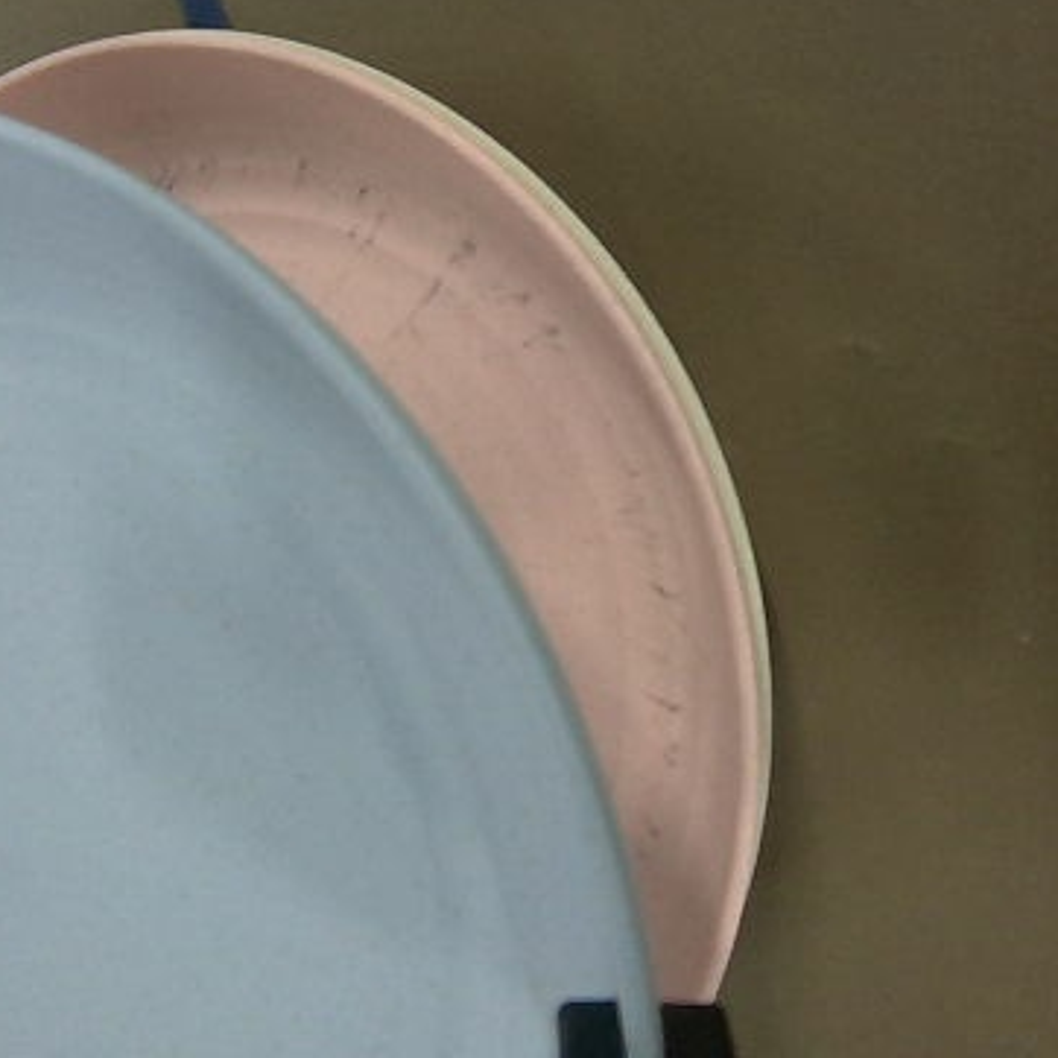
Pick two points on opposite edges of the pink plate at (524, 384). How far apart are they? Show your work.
Real span: about 16.3 cm
Edges: (176, 32), (767, 794)
Span in the image = sqrt((767 - 176)^2 + (794 - 32)^2) = 964 px
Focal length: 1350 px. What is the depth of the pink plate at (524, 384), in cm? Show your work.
Distance = focal length * real span / span in the image = 1350 * 16.3 / 964 = 22.8 cm
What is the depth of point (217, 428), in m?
0.175
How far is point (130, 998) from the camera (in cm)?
18.5
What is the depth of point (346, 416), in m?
0.168
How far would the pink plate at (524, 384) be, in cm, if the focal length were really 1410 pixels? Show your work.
Distance = focal length * real span / span in the image = 1410 * 16.3 / 964 = 23.8 cm
